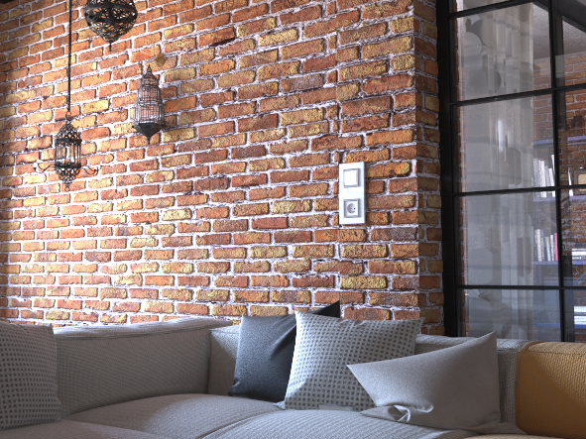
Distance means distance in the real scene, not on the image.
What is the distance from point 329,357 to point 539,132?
1.22 metres

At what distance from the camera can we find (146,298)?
4470 millimetres

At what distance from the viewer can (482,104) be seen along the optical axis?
11.8 ft

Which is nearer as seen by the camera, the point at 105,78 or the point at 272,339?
the point at 272,339

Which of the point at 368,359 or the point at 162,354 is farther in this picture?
the point at 162,354

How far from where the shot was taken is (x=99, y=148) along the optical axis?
4750mm

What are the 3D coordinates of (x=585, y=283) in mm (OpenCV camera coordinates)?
(1065, 233, 3324)

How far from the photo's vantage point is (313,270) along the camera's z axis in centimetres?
383

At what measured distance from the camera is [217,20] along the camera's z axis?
425 cm

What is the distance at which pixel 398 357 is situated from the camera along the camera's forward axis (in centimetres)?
304

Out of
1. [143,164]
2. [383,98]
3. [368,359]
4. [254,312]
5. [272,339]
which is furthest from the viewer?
[143,164]

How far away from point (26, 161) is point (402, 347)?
9.83 ft

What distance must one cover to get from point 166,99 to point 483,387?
2364 millimetres

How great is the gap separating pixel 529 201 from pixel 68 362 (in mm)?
1844

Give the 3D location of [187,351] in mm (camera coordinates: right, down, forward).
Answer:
(-431, 539, 3598)

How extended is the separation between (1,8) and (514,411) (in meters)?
4.10

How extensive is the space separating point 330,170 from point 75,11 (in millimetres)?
2067

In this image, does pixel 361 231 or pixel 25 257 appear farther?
pixel 25 257

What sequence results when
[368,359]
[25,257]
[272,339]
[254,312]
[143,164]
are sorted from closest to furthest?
[368,359] < [272,339] < [254,312] < [143,164] < [25,257]

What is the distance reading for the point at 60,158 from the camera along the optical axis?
443 centimetres

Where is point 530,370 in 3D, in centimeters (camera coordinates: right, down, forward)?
(74, 47, 285)

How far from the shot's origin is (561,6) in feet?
11.2

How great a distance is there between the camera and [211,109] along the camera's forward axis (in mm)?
4245
